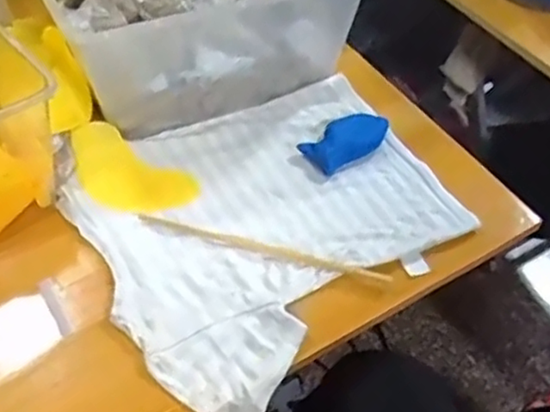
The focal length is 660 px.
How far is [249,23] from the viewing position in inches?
25.85

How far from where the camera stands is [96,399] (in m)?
0.50

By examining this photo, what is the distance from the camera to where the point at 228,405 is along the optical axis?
49.4 cm

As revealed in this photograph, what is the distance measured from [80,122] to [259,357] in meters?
0.28

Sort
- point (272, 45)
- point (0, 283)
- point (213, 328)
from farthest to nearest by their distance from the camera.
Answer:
point (272, 45), point (0, 283), point (213, 328)

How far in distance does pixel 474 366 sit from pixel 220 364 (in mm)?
672

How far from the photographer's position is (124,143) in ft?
2.10

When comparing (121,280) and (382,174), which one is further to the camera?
(382,174)

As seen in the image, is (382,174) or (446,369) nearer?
(382,174)

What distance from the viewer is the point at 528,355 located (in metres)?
1.07

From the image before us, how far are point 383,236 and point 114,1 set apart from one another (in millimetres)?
367

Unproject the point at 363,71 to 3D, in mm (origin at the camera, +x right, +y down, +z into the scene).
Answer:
(102, -154, 757)

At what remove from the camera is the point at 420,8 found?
996 millimetres

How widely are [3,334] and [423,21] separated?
744 millimetres

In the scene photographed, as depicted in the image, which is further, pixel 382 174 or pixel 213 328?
pixel 382 174

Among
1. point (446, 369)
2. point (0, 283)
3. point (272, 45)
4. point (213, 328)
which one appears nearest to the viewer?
point (213, 328)

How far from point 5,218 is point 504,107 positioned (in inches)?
34.21

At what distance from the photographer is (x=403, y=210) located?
623 mm

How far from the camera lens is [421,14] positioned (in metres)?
1.00

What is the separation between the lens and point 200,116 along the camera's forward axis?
0.68 meters

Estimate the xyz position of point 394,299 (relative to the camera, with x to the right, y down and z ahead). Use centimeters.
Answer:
(10.0, 7.8, 54.8)

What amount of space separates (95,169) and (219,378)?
24.6cm

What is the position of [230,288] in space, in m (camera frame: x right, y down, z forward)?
(-0.037, 0.068, 0.553)
